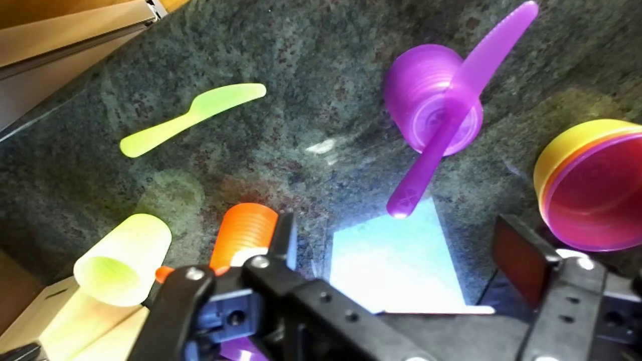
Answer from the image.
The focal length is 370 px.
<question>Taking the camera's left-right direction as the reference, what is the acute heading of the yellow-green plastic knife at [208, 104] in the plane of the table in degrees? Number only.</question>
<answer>26</answer>
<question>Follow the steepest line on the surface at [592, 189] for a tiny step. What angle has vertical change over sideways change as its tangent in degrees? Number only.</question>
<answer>13</answer>
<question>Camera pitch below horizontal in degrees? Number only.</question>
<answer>57</answer>
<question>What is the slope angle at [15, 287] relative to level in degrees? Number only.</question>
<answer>87</answer>
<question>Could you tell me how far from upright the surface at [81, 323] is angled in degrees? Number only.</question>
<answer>0</answer>
